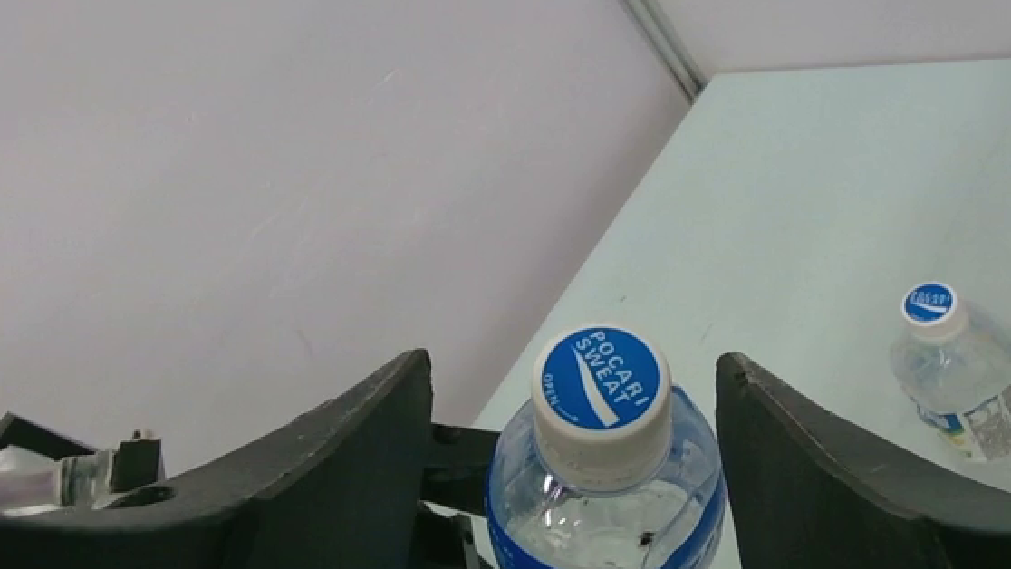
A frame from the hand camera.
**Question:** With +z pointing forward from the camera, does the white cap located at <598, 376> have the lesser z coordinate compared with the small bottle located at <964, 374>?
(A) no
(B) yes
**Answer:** B

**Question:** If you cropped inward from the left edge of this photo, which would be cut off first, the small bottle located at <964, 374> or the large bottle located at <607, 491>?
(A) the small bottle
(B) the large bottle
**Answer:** B

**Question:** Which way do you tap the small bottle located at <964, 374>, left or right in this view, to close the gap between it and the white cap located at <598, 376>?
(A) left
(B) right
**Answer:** A

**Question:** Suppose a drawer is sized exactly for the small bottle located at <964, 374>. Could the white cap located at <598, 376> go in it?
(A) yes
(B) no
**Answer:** A

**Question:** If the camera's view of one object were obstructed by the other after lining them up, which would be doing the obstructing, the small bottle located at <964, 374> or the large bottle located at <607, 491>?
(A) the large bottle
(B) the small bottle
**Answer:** A

